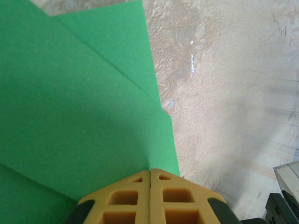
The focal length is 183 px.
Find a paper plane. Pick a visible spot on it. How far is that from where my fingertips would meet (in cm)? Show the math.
Where the fingertips would meet: pixel (149, 177), depth: about 9.4 cm
Paper plane: pixel (84, 116), depth: about 6.2 cm
Forward = object depth - fingertip depth = 6.2 - 9.4 = -3.2 cm
Right of the fingertips: about -2.2 cm
Down from the fingertips: about -3.2 cm
Straight-line distance = sqrt(forward^2 + right^2 + down^2) = sqrt((-3.2)^2 + (-2.2)^2 + (-3.2)^2) = 5.0 cm
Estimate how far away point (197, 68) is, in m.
0.105
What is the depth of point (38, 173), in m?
0.056
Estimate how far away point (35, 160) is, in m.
0.054
